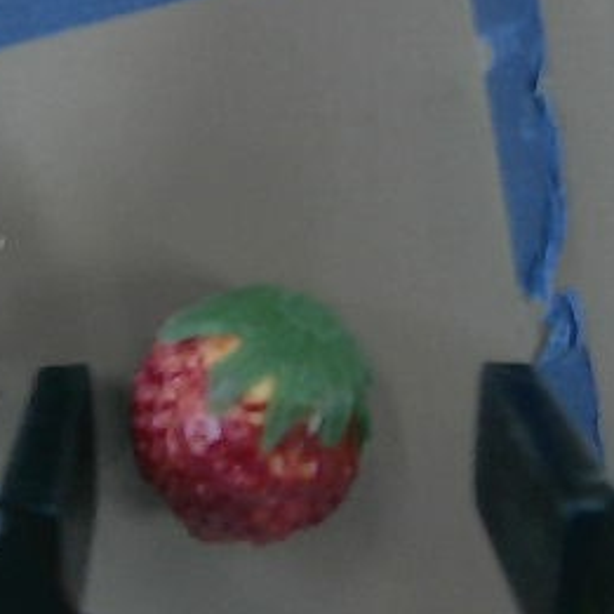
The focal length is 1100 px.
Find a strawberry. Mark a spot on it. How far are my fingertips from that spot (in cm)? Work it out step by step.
Where the fingertips would meet: pixel (288, 428), depth ~ 15.9 cm
Strawberry: pixel (250, 412), depth ~ 13.2 cm
Ahead = object depth - fingertip depth = 13.2 - 15.9 = -2.7 cm
Right of the fingertips ~ -0.7 cm
Down from the fingertips ~ -0.9 cm
Straight-line distance = sqrt(ahead**2 + right**2 + down**2) = sqrt((-2.7)**2 + (-0.7)**2 + (-0.9)**2) = 2.9 cm
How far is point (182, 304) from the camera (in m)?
0.15
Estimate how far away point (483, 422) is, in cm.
15.2
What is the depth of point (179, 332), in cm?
14.0
